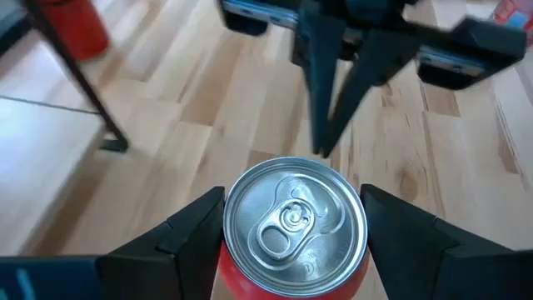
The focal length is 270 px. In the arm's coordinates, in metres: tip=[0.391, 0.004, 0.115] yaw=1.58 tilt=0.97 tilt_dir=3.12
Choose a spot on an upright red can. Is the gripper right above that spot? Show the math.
Upright red can: pixel (293, 225)
Going straight down, the gripper lands at: (293, 199)
Offset right in the image ≈ 0.000 m
Offset up in the image ≈ -0.012 m
Image right, in the arm's axes = (cos(yaw), sin(yaw)) = (cos(1.58), sin(1.58)) = (-0.009, 1.000)
Image up, in the arm's axes = (-sin(yaw), cos(yaw)) = (-1.000, -0.009)
Move = offset right × image right + offset up × image up = 0.000 × (-0.009, 1.000) + (-0.012) × (-1.000, -0.009) = (0.012, 0.000) m
Goal = tip + move = (0.391, 0.004) + (0.012, 0.000) = (0.403, 0.004) m
Length of the move = √(0.012² + 0.000²) = 0.012 m
Lined up (within 0.02 m)? 0.012 < 0.02, so yes
